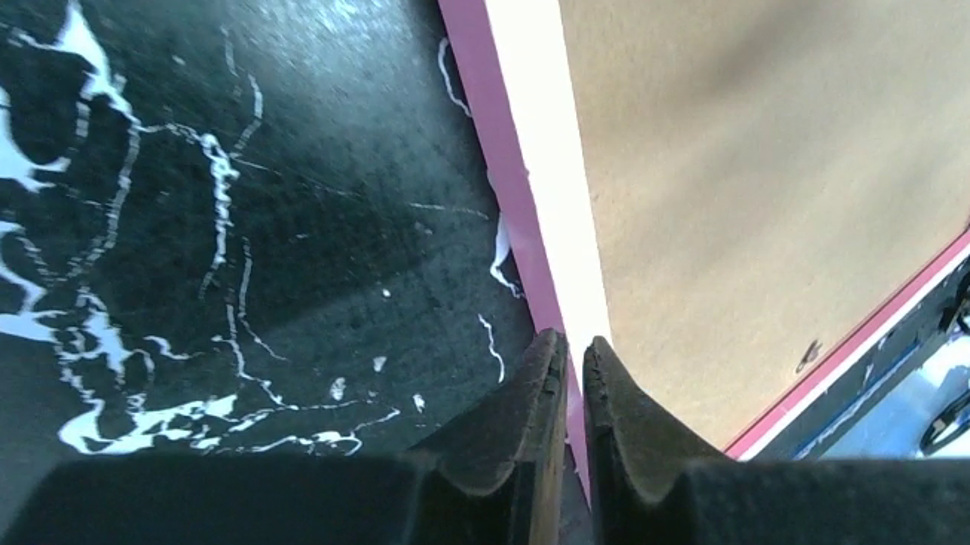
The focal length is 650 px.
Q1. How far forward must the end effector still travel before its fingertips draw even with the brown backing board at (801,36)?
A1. ~9.8 centimeters

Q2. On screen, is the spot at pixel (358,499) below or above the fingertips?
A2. below

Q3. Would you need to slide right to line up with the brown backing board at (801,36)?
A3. yes

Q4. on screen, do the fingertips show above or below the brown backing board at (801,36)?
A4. below

